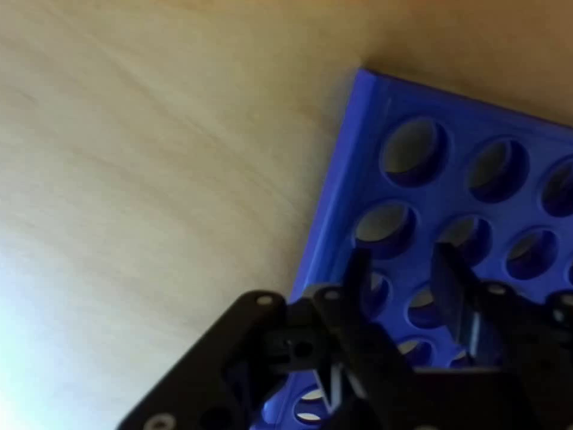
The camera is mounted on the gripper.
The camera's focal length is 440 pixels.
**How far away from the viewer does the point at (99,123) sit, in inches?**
5.9 inches

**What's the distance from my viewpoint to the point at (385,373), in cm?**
8.5 centimeters

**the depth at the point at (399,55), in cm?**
14.2 centimeters

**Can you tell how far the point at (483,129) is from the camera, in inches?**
5.5 inches

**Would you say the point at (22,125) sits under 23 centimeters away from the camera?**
Yes

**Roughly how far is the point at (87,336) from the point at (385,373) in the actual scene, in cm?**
17.4 centimeters

